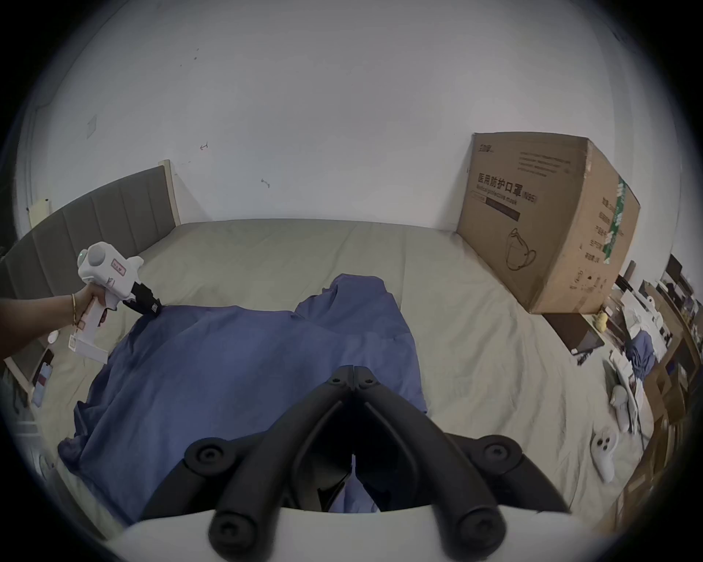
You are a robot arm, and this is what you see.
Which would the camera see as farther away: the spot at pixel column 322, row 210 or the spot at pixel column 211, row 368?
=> the spot at pixel column 322, row 210
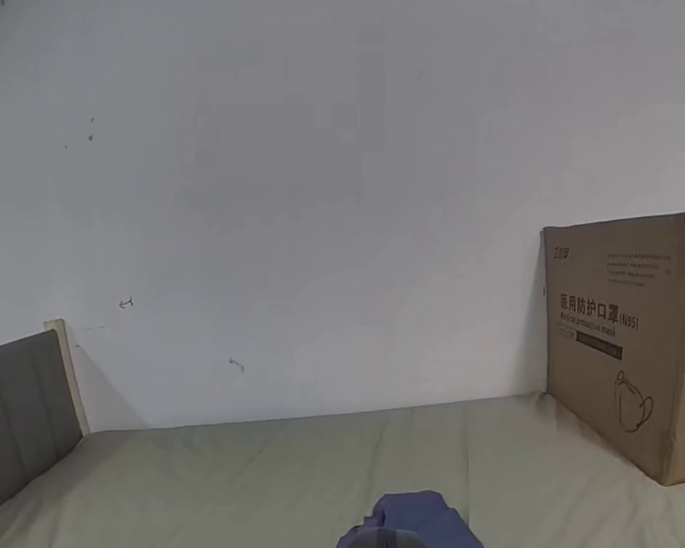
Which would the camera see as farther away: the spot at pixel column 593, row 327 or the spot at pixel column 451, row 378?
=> the spot at pixel column 451, row 378
